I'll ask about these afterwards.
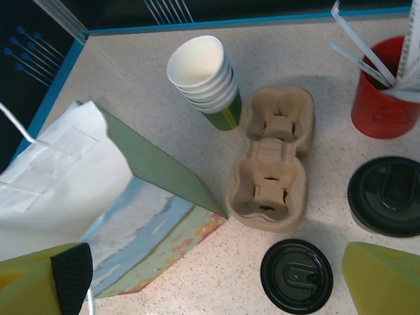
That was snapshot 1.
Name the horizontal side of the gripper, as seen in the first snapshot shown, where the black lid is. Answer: right
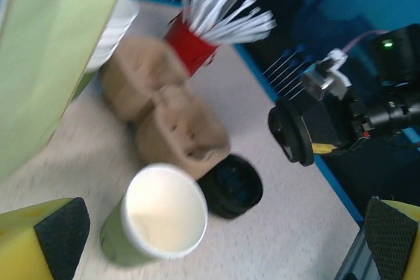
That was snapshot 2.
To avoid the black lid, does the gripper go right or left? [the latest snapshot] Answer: left
